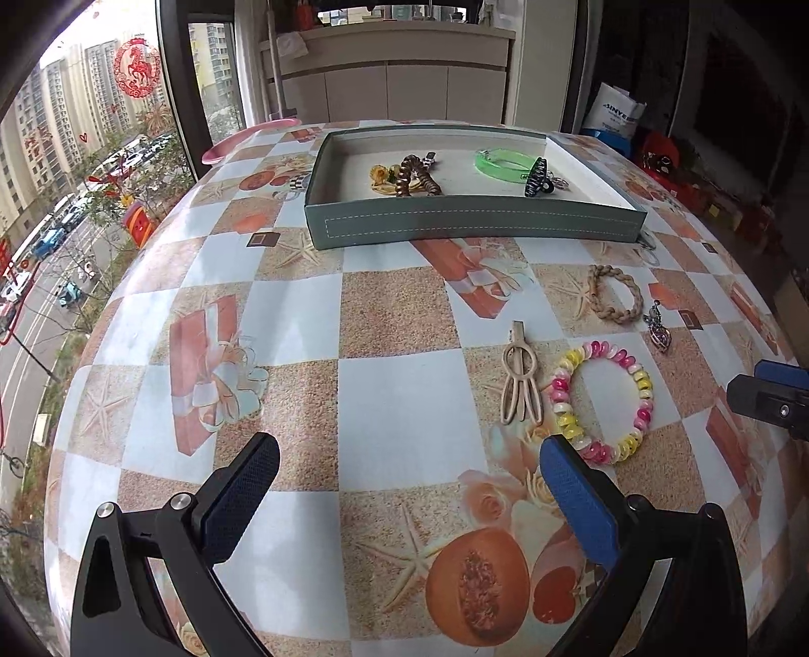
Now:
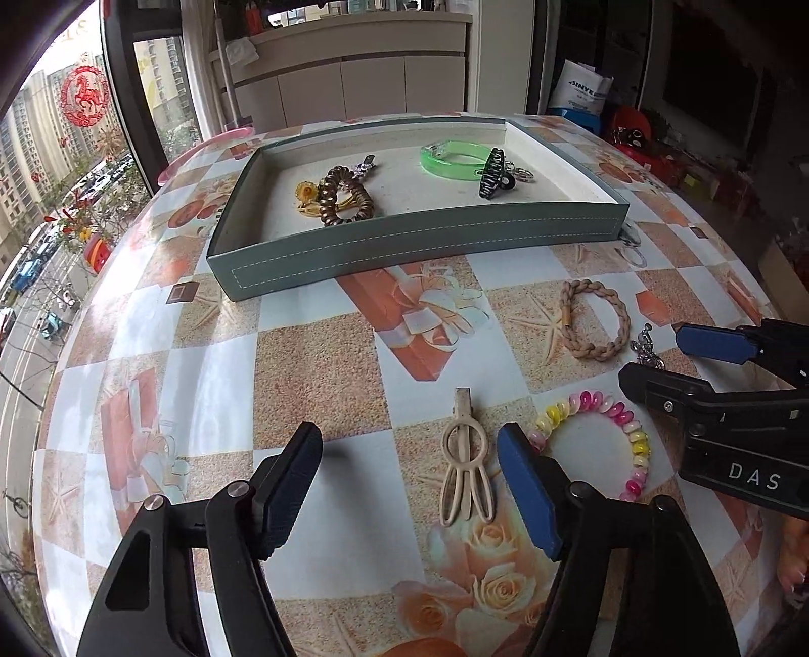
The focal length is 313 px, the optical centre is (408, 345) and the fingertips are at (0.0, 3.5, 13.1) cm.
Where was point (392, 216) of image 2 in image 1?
[461, 195]
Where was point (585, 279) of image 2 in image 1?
[607, 265]
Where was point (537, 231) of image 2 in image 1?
[571, 225]
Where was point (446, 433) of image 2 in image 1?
[505, 351]
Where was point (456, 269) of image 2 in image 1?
[507, 246]
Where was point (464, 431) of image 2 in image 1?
[518, 352]
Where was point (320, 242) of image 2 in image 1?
[404, 208]
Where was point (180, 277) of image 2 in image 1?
[260, 228]
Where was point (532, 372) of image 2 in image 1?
[566, 323]
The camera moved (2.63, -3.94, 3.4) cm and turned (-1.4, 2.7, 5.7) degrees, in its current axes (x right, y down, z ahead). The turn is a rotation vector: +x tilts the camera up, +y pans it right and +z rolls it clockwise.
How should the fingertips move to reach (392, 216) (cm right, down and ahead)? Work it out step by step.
Same point in image 1: (461, 195)
Lens distortion: too large to triangulate
Depth ~ 15.2 cm
Right of the camera ~ -0.8 cm
Down from the camera ~ -6.7 cm
From the fingertips = (right, down, depth) - fingertips = (-0.8, -6.7, 15.2) - (0.0, 3.5, 13.1) = (-0.8, -10.2, 2.1) cm
Between the fingers? no
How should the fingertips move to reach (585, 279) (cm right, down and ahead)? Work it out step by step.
Same point in image 1: (607, 265)
Lens distortion: too large to triangulate
Depth ~ 16.7 cm
Right of the camera ~ 10.9 cm
Down from the camera ~ -4.1 cm
From the fingertips = (right, down, depth) - fingertips = (10.9, -4.1, 16.7) - (0.0, 3.5, 13.1) = (10.9, -7.6, 3.6) cm
Between the fingers? no
